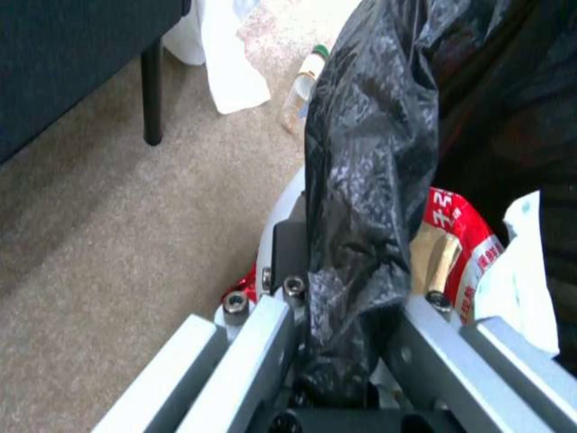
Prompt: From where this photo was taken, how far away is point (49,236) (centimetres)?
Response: Looks like 38.6 cm.

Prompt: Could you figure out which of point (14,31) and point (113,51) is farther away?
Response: The more distant is point (113,51).

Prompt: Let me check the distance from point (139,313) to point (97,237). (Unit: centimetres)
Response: Just about 10.0 cm.

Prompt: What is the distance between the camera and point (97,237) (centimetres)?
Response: Its depth is about 40.9 cm.

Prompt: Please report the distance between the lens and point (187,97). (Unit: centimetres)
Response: It's roughly 53.6 cm from the lens.

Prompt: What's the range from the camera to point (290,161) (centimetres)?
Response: I'd say 58.1 cm.

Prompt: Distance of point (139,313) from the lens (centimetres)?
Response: About 40.2 cm from the camera.

